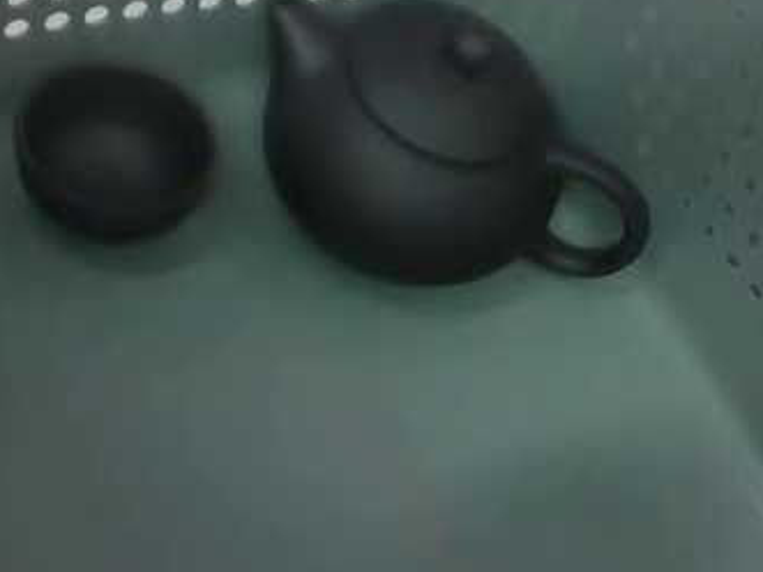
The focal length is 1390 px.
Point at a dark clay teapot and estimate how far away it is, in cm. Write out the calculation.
Position in the image: (422, 157)
Edge pixels: (455, 283), (461, 11)
Apparent size = √((461 − 455)² + (283 − 11)²) = 272 px
True size ≈ 6.7 cm
Depth = focal length × true size / apparent size = 1390 × 6.7 / 272 = 34.2 cm
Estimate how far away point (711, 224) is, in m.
0.359
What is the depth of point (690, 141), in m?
0.357
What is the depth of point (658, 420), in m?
0.361
